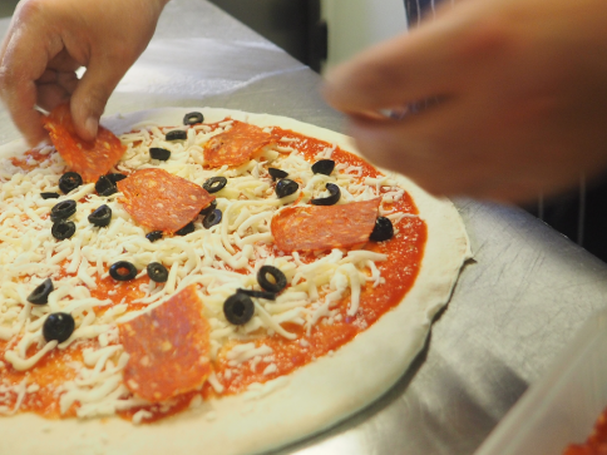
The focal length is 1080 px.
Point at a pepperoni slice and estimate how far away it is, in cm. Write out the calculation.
Location: (167, 349)
Edges: (146, 399), (195, 286)
Span in the image = √((195 - 146)² + (399 - 286)²) = 123 px
Real span ≈ 6.2 cm
Depth = focal length · real span / span in the image = 1080 · 6.2 / 123 = 54.4 cm
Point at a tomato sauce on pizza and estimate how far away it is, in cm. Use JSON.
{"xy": [146, 273], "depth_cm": 61.6}
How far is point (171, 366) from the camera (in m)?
0.542
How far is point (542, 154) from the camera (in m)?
0.431
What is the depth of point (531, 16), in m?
0.419
